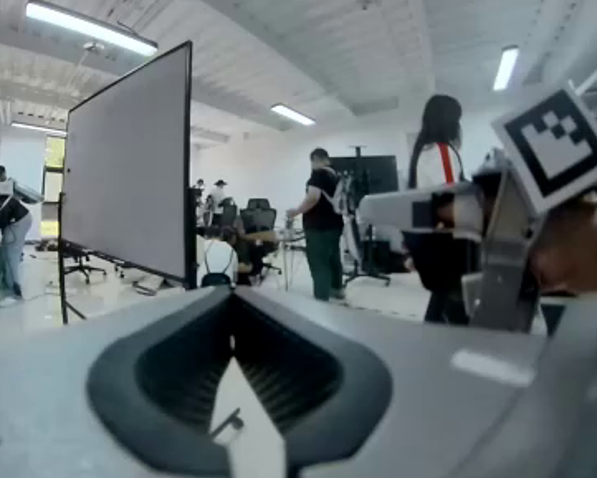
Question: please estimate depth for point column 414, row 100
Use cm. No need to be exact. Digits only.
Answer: 353

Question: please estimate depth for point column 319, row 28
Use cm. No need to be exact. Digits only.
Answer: 189

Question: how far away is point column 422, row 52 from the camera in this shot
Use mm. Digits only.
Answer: 2193

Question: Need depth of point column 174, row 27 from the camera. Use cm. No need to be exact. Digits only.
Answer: 150

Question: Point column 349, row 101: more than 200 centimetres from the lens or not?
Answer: Yep.

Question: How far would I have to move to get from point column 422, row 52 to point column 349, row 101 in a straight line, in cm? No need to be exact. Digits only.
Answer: 175

